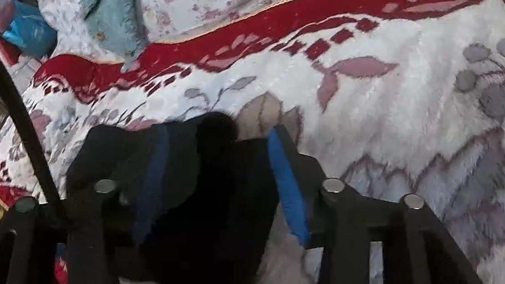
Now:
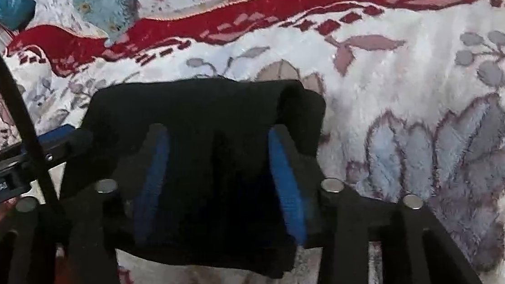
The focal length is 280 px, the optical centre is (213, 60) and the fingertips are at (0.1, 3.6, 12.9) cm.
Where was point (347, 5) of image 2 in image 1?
[340, 19]
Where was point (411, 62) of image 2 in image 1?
[400, 91]
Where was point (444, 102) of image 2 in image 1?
[434, 142]
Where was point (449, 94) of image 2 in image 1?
[442, 132]
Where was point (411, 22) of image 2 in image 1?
[407, 36]
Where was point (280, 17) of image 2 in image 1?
[273, 38]
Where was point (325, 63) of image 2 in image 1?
[308, 95]
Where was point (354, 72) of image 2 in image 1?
[335, 107]
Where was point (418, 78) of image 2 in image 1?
[407, 112]
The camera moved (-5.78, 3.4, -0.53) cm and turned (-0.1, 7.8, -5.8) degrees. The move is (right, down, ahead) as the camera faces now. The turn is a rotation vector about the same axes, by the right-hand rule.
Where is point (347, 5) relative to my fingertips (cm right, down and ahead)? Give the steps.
In image 1: (340, 19)
Lens distortion: too large to triangulate
Estimated depth ≈ 30.9 cm
Right of the camera ≈ 16.4 cm
Down from the camera ≈ -6.8 cm
Offset = (right, down, depth) - fingertips = (16.4, -6.8, 30.9) - (0.1, 3.6, 12.9) = (16.3, -10.4, 18.0) cm
If I closed now, would that point be between the fingertips? no
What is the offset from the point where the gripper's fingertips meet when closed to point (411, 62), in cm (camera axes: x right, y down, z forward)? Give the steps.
In image 1: (400, 91)
Lens distortion: too large to triangulate
Estimated depth ≈ 19.6 cm
Right of the camera ≈ 16.9 cm
Down from the camera ≈ 0.2 cm
Offset = (right, down, depth) - fingertips = (16.9, 0.2, 19.6) - (0.1, 3.6, 12.9) = (16.8, -3.4, 6.7) cm
If I closed now, would that point be between the fingertips? no
